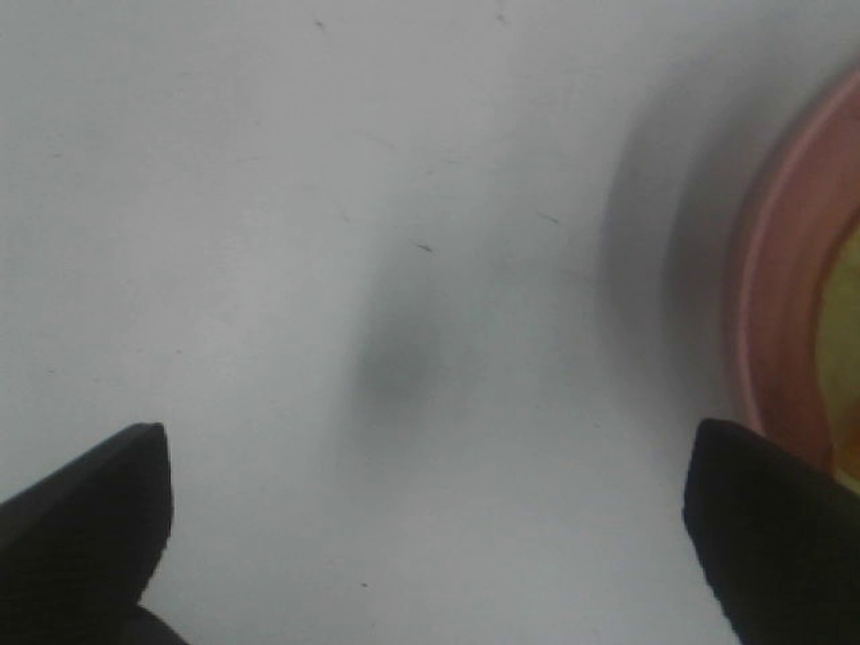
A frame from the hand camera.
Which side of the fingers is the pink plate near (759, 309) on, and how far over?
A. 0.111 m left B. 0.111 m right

B.

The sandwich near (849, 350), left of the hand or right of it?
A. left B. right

B.

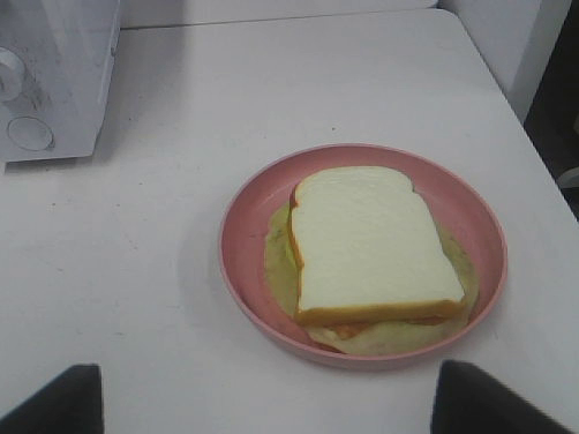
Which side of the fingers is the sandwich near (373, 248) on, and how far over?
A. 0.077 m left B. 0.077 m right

B.

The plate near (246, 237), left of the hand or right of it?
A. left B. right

A.

